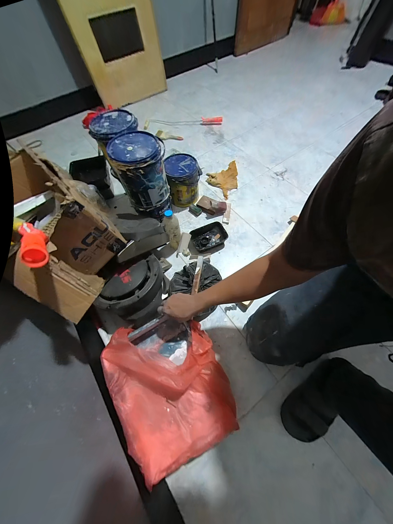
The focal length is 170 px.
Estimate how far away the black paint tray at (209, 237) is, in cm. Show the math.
Edge pixels: (193, 244), (225, 230)
Actual size ≈ 17.7 cm
Size in pixels = √((225 - 193)² + (244 - 230)²) = 35 px
Depth = focal length · actual size / size in pixels = 170 · 17.7 / 35 = 86.0 cm
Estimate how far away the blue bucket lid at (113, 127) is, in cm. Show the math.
Edge pixels: (89, 134), (134, 115)
Actual size ≈ 19.2 cm
Size in pixels = √((134 - 89)² + (134 - 115)²) = 49 px
Depth = focal length · actual size / size in pixels = 170 · 19.2 / 49 = 66.6 cm
